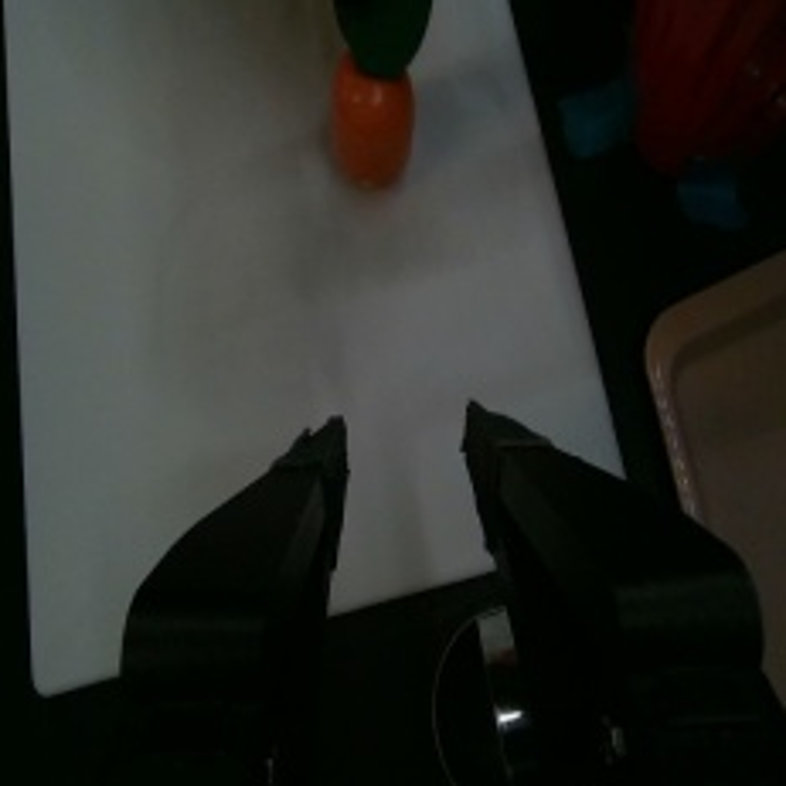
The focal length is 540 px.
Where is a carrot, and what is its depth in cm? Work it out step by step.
Location: (365, 117)
Edge pixels: (331, 120), (413, 120)
Span in the image = 413 - 331 = 82 px
Real span ≈ 3.7 cm
Depth = focal length * real span / span in the image = 540 * 3.7 / 82 = 24.4 cm
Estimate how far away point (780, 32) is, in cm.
17.3
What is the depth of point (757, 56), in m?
0.18
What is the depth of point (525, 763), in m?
0.21
